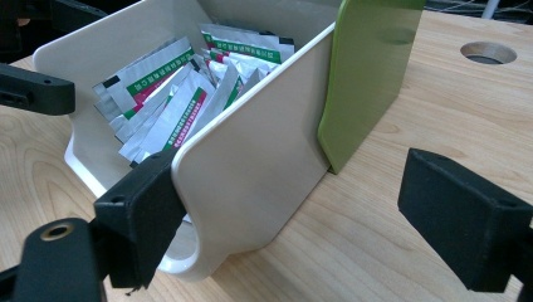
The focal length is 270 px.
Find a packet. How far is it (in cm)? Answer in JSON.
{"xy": [269, 47], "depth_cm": 18.0}
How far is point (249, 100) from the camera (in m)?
0.084
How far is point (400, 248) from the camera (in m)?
0.164
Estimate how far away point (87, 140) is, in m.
0.176
